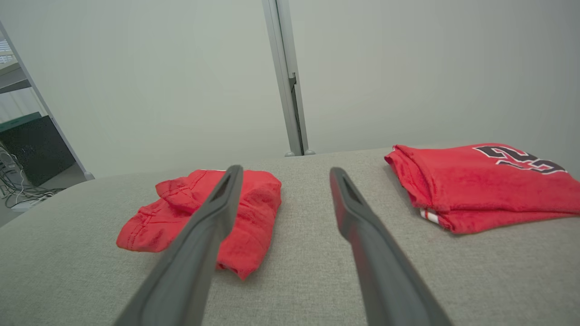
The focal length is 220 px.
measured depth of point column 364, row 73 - 64.4 cm
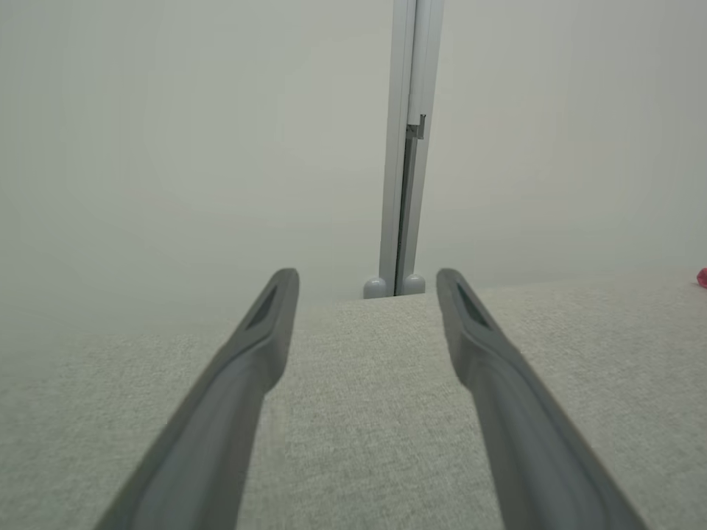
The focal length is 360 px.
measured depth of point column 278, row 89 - 48.2 cm
